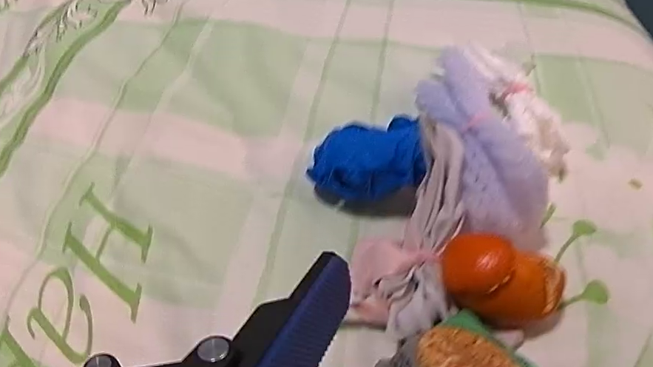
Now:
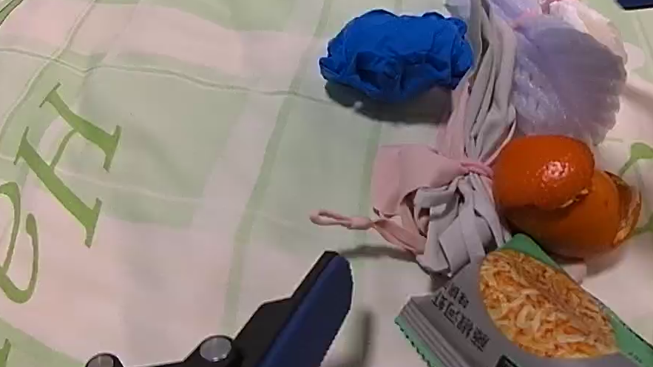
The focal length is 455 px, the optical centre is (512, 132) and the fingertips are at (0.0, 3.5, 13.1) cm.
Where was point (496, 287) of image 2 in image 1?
[429, 354]
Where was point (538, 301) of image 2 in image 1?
[457, 365]
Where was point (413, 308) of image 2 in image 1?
out of view
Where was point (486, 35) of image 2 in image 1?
[433, 148]
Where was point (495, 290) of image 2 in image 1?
[428, 357]
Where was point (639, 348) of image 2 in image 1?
out of view
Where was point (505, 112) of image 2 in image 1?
[452, 211]
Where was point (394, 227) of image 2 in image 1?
[368, 306]
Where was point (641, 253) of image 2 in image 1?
[576, 318]
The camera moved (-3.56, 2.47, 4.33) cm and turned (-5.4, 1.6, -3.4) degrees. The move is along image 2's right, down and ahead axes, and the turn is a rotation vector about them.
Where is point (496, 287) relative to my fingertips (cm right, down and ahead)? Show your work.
In image 1: (429, 354)
Lens distortion: too large to triangulate
Depth by eye ≈ 11.8 cm
Right of the camera ≈ -0.5 cm
Down from the camera ≈ 4.2 cm
From the fingertips = (right, down, depth) - fingertips = (-0.5, 4.2, 11.8) - (0.0, 3.5, 13.1) = (-0.5, 0.7, -1.3) cm
Would the fingertips close on that exact spot? yes
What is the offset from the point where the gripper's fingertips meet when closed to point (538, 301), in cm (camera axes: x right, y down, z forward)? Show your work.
In image 1: (457, 365)
Lens distortion: too large to triangulate
Depth by eye ≈ 11.4 cm
Right of the camera ≈ 0.7 cm
Down from the camera ≈ 4.5 cm
From the fingertips = (right, down, depth) - fingertips = (0.7, 4.5, 11.4) - (0.0, 3.5, 13.1) = (0.7, 1.0, -1.7) cm
Would the fingertips close on that exact spot? yes
